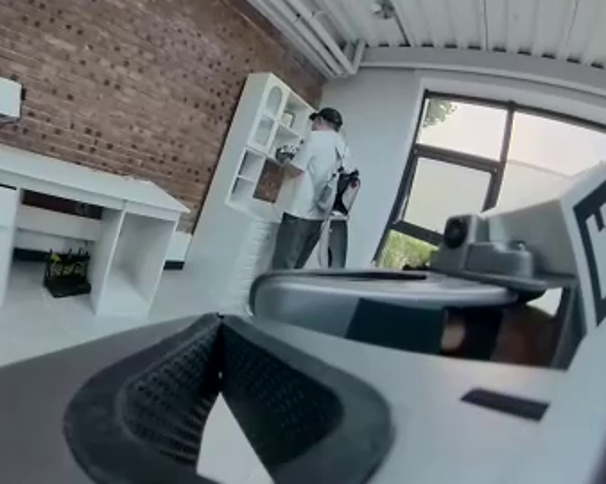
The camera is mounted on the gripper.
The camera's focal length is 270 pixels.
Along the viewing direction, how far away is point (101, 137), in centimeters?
About 139.3 cm.
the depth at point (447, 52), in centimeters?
About 247.1 cm.
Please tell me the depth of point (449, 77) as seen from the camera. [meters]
About 2.612 m.
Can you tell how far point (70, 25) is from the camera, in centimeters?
About 89.7 cm.
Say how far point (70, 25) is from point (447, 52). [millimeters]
About 3452 mm.
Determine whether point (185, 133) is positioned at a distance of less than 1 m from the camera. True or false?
False.
